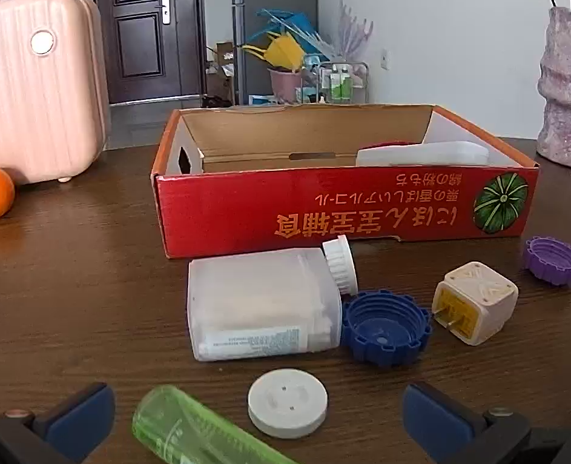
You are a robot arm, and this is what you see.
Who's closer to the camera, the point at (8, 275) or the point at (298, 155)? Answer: The point at (8, 275).
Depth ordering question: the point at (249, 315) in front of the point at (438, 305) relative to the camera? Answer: Yes.
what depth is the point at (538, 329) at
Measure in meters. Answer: 0.274 metres.
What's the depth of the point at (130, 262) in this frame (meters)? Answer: 0.347 metres.
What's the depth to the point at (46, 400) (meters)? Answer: 0.217 metres.
